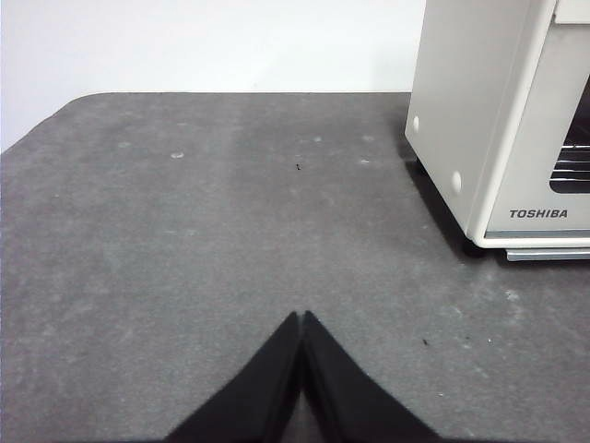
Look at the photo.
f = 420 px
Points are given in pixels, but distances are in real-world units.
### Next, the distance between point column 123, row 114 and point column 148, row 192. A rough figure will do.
roughly 25 cm

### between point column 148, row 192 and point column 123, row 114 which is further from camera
point column 123, row 114

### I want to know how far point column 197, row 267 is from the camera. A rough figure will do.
roughly 33 cm

